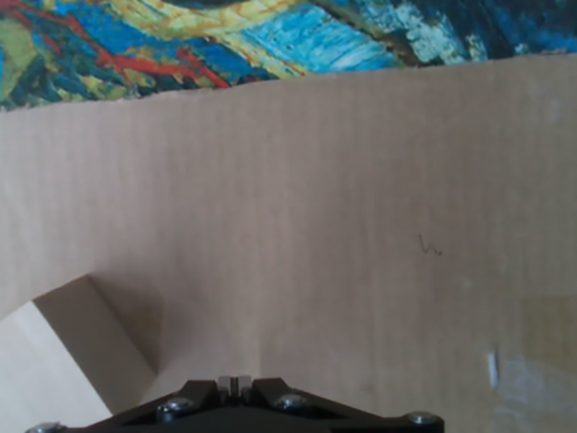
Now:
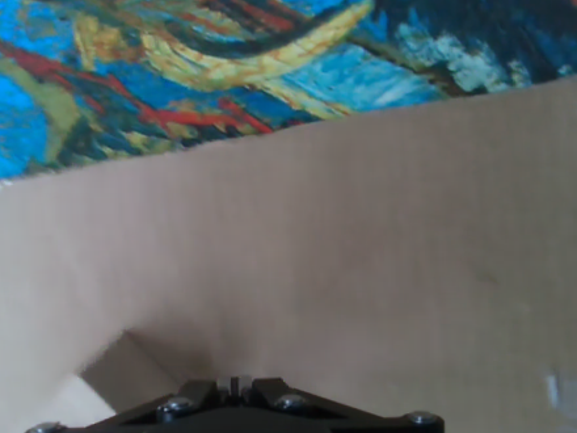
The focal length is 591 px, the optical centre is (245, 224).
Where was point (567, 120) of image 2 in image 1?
[519, 97]
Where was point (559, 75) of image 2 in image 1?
[515, 53]
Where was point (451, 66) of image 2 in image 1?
[410, 35]
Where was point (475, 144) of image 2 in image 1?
[428, 115]
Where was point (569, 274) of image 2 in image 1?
[512, 252]
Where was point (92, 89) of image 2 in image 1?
[51, 29]
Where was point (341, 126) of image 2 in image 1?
[297, 86]
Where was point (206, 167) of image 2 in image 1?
[159, 116]
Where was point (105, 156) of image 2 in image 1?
[59, 98]
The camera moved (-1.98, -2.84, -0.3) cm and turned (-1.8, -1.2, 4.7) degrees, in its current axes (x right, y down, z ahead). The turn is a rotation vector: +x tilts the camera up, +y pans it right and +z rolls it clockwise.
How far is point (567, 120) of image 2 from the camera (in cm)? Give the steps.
Same point in image 1: (519, 97)
Lens distortion: small
With the camera's turn undone = (519, 97) rotated by (1.8, 1.2, -4.7) degrees = (524, 53)
Parallax in y = 53 − 120 = -67 px
Pixels from centre = 53 − 224 = -171 px
Depth = (focal length × move down − pixels from centre × move ahead) ÷ parallax = (591 × (-2.84) − (-171) × (-0.3)) ÷ (-67) = (-1678.44 − 51.3) ÷ (-67) = -1729.74 ÷ (-67) = 25.8 cm
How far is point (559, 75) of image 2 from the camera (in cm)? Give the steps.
Same point in image 1: (515, 53)
Lens distortion: small
With the camera's turn undone = (515, 53) rotated by (1.8, 1.2, -4.7) degrees = (517, 8)
Parallax in y = 8 − 75 = -67 px
Pixels from centre = 8 − 224 = -216 px
Depth = (focal length × move down − pixels from centre × move ahead) ÷ parallax = (591 × (-2.84) − (-216) × (-0.3)) ÷ (-67) = (-1678.44 − 64.8) ÷ (-67) = -1743.24 ÷ (-67) = 26.0 cm
